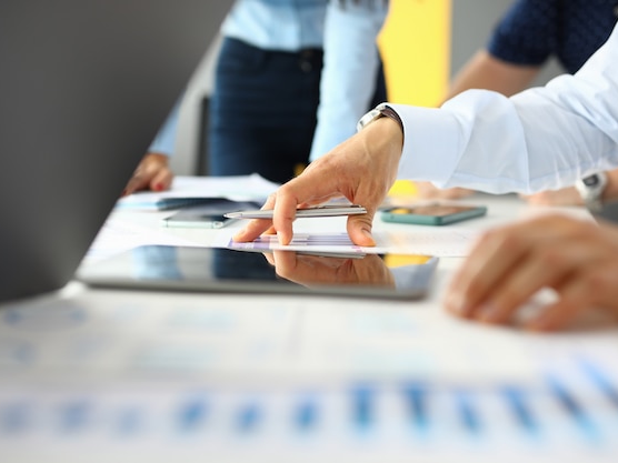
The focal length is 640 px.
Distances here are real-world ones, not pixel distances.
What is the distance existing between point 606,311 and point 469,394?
0.48 feet

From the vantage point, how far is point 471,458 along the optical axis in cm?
20

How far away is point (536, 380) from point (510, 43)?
1593 mm

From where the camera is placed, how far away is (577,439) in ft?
0.69

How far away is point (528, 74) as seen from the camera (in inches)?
67.7

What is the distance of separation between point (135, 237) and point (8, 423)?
1.68ft

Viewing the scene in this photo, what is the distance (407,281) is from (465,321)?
3.8 inches

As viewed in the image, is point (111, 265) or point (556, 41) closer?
point (111, 265)

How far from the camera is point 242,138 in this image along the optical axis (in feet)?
5.61

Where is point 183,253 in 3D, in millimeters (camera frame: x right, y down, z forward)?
(-105, 19, 536)

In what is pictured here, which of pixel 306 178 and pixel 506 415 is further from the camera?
pixel 306 178

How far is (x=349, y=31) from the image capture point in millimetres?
1488

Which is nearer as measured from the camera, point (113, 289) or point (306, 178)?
point (113, 289)

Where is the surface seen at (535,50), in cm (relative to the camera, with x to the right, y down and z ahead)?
(59, -47, 164)

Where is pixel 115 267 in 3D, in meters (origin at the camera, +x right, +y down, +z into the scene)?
(-0.15, 0.03, 0.48)

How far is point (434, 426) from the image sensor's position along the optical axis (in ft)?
0.72

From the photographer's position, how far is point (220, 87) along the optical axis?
172 centimetres

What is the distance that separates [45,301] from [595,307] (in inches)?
12.3

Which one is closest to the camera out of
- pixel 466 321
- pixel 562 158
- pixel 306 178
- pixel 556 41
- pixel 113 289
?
pixel 466 321

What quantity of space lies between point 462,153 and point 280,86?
2.92 feet

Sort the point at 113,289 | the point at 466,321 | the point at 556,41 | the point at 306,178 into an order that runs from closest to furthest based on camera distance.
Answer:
the point at 466,321 → the point at 113,289 → the point at 306,178 → the point at 556,41

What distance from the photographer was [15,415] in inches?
9.2

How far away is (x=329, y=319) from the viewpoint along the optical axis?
0.34 metres
